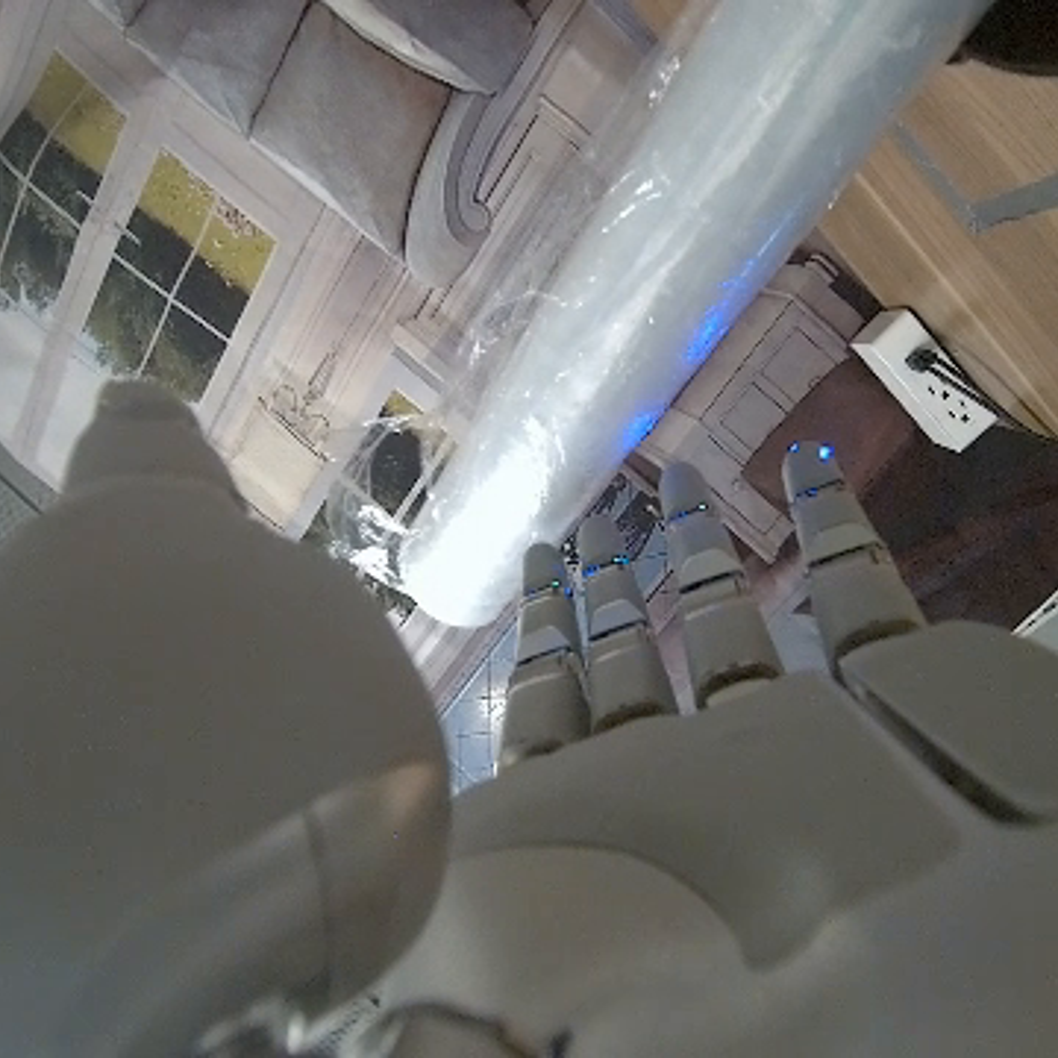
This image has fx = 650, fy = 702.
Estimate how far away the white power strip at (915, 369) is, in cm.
62.5
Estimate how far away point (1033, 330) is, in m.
0.468
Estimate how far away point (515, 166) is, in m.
0.702
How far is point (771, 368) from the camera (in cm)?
73.8
